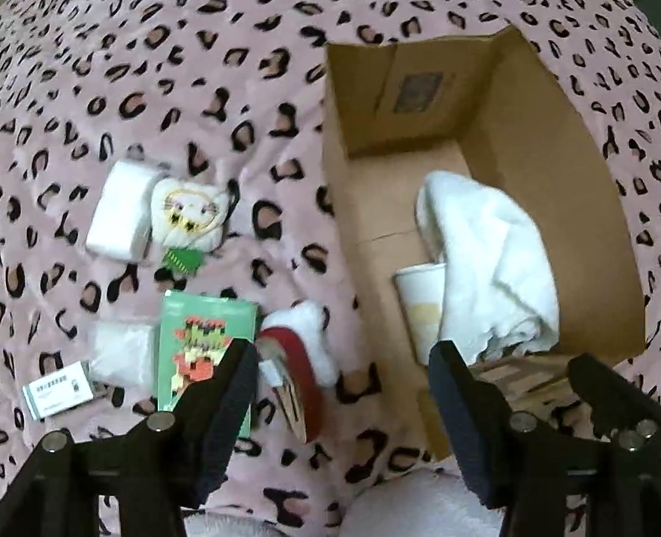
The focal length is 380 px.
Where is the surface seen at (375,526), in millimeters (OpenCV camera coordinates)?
(36, 218, 268)

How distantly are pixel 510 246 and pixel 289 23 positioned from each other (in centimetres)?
33.9

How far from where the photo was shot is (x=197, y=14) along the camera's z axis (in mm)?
377

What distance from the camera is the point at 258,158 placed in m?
0.349

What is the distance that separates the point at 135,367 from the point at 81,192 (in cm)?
19.8

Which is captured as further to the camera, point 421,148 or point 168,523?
point 421,148

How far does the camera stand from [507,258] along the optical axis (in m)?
0.248

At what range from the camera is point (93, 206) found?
1.113 feet

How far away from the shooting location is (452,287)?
253 mm

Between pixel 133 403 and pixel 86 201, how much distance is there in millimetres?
211

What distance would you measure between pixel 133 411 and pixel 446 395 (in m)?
0.321

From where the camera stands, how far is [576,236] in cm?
21.9

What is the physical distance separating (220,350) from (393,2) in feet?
1.422

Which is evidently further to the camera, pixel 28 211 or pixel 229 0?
pixel 229 0

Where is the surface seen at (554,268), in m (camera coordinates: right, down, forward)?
(0.162, 0.002, 0.245)

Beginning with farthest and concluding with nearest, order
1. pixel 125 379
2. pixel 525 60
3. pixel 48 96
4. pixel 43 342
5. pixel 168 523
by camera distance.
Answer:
pixel 48 96 → pixel 43 342 → pixel 125 379 → pixel 525 60 → pixel 168 523

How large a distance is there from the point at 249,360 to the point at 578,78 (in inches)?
20.26

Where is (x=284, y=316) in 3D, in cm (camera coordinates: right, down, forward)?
(-3.7, 3.8, 30.3)

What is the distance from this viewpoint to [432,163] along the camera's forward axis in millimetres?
348

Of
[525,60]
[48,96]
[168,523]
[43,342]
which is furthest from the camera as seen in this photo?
[48,96]

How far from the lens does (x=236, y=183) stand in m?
0.348

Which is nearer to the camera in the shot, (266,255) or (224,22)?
(266,255)

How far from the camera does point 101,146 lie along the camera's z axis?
0.350 metres
